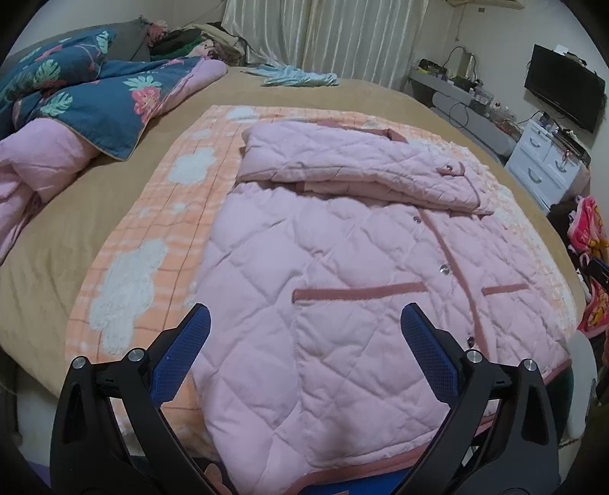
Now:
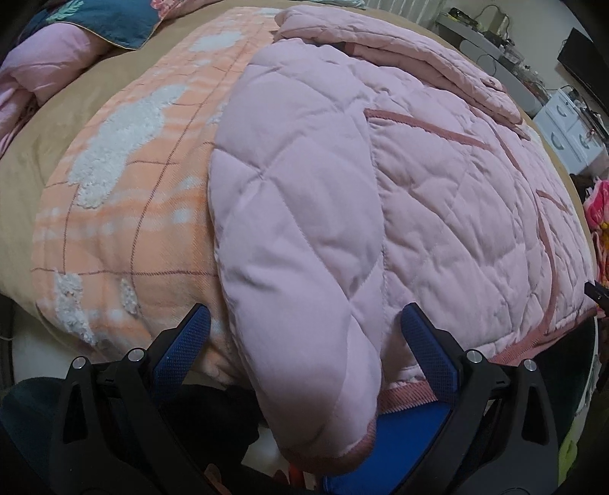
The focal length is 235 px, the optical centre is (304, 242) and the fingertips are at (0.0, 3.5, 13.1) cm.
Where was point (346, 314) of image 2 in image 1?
[269, 438]
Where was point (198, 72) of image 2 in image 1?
[174, 225]
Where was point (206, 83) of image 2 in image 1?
[181, 243]
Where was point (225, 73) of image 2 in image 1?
[196, 228]
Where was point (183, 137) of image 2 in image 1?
[170, 308]
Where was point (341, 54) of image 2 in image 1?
[291, 198]
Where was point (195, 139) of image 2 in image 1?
[179, 312]
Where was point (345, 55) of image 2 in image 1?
[295, 197]
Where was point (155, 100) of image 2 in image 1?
[144, 259]
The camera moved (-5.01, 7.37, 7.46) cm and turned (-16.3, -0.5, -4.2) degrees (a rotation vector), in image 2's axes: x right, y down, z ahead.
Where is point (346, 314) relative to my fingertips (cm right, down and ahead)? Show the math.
In image 1: (269, 438)
Lens distortion: too large to triangulate
Estimated depth: about 8.3 cm
Right of the camera: about 1.6 cm
Down from the camera: about 2.7 cm
From the fingertips = (right, down, depth) - fingertips = (1.6, 2.7, 8.3) - (0.0, 3.5, 13.1) = (1.6, -0.8, -4.8) cm
Between the fingers? no
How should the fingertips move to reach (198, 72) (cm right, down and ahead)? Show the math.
In image 1: (174, 225)
Lens distortion: too large to triangulate
Estimated depth: about 19.1 cm
Right of the camera: about -11.8 cm
Down from the camera: about -19.0 cm
From the fingertips = (right, down, depth) - fingertips = (-11.8, -19.0, 19.1) - (0.0, 3.5, 13.1) = (-11.8, -22.5, 6.0) cm
Between the fingers? no
